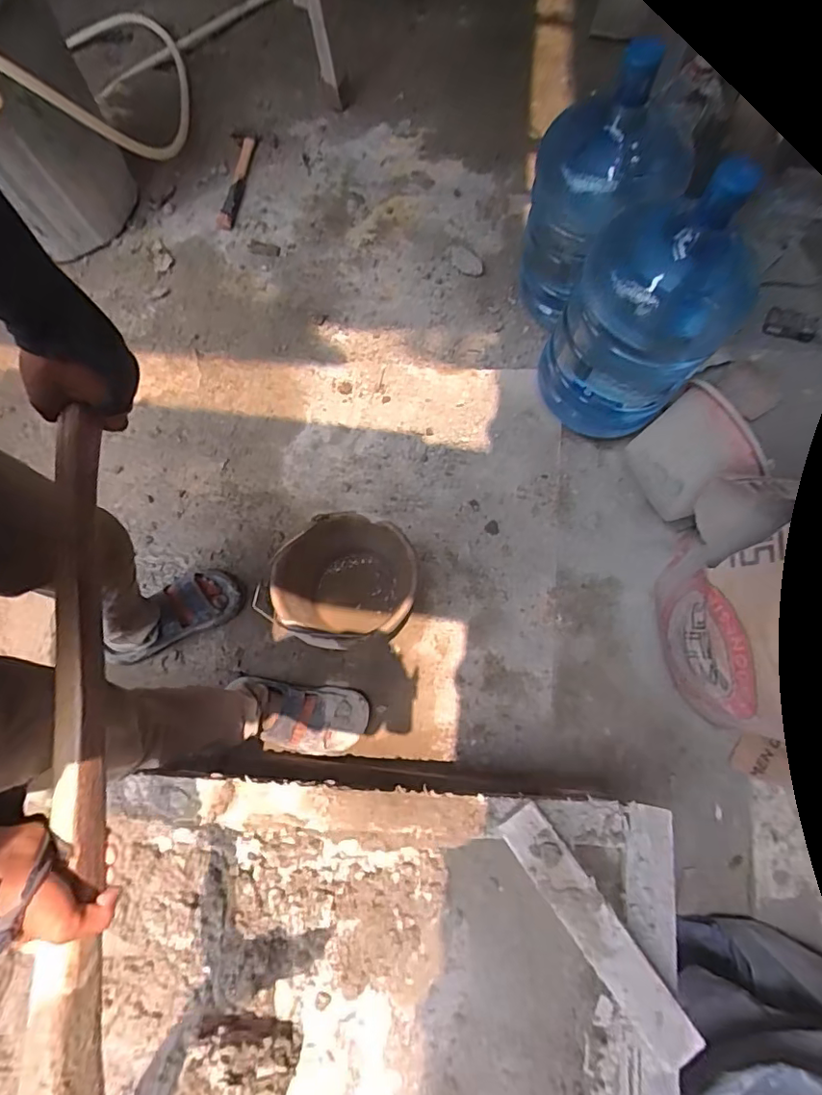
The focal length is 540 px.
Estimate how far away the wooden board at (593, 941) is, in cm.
58.1
